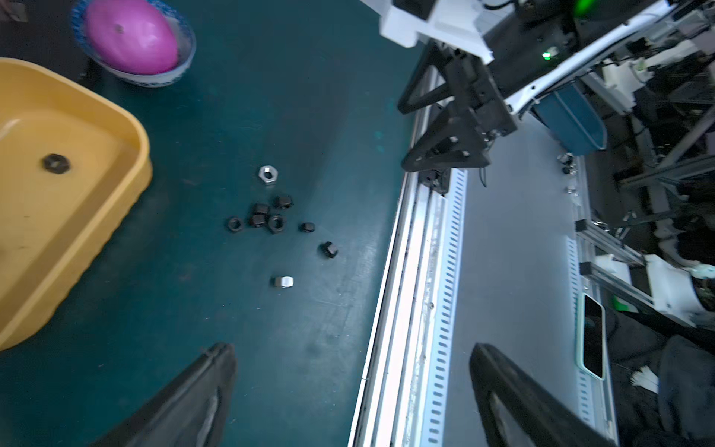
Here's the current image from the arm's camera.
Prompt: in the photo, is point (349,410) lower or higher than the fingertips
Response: lower

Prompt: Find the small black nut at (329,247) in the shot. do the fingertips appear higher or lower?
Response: lower

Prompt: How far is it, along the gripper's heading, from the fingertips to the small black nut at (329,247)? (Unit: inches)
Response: 10

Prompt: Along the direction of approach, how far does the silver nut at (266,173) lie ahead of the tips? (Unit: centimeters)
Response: 29

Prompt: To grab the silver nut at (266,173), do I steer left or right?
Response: left

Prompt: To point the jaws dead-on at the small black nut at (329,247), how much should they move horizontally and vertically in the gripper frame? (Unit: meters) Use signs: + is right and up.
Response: [-0.04, -0.11]

